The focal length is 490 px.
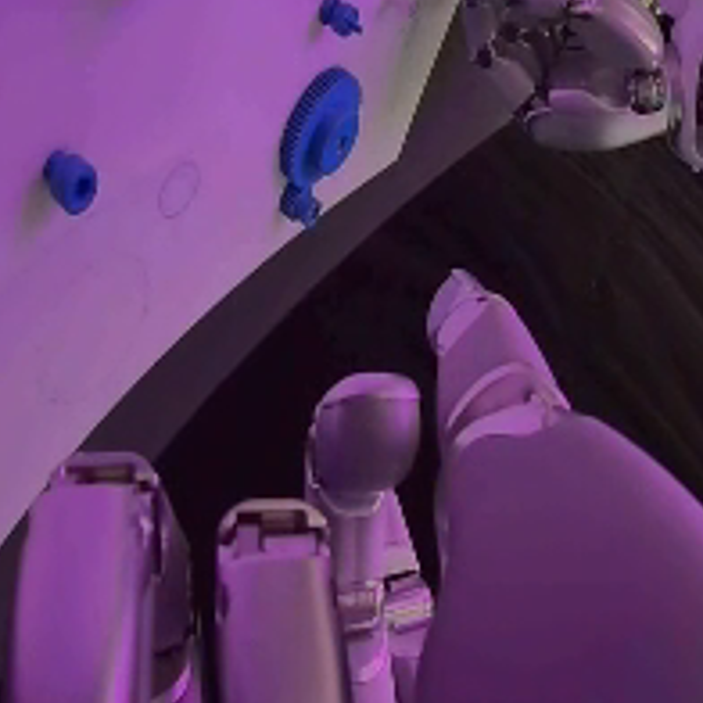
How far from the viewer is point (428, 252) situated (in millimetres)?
927

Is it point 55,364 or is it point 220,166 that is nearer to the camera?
point 55,364

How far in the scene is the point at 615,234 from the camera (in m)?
1.31

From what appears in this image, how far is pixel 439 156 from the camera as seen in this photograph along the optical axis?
0.57 m

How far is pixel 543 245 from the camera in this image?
1112 millimetres

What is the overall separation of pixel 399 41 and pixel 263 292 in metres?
0.17

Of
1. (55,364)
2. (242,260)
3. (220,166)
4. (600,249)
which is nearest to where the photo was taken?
(55,364)

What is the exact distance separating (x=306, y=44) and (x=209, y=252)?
99 mm

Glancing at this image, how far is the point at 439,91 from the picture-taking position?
438 millimetres

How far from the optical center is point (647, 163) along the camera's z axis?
182.6 centimetres

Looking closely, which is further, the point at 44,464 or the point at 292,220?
the point at 292,220

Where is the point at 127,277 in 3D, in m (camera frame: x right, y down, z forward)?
(-0.102, -0.030, 0.216)

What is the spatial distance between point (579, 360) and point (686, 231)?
46.11 inches

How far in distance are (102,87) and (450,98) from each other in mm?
390

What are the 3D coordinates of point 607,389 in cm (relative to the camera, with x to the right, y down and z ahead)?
(54.3, 4.8, 93.5)

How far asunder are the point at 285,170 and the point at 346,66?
2.36 inches

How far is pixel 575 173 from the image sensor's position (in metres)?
1.41

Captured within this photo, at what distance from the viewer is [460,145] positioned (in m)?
0.63

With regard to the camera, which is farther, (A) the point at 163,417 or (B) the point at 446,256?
(B) the point at 446,256

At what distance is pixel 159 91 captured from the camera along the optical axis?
0.17m

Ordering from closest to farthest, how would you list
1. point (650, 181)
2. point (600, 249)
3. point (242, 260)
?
point (242, 260), point (600, 249), point (650, 181)

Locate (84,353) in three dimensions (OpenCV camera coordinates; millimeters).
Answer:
(-122, -4, 212)

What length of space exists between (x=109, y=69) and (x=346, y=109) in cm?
15.1
